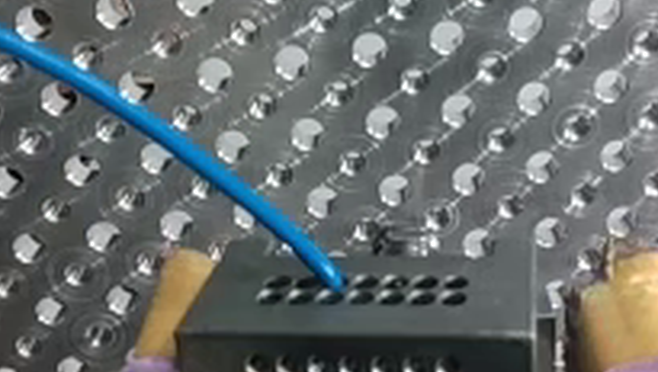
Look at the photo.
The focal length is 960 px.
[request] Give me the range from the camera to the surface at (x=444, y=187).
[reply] Roughly 261 mm.
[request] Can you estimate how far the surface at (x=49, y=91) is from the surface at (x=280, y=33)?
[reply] Roughly 61 mm.
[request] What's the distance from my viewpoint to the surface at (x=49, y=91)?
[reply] Roughly 253 mm.
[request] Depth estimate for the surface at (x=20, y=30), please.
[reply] Roughly 246 mm.
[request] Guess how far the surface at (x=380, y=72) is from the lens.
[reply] Roughly 247 mm.
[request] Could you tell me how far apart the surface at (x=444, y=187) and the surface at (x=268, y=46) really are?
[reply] Roughly 61 mm.
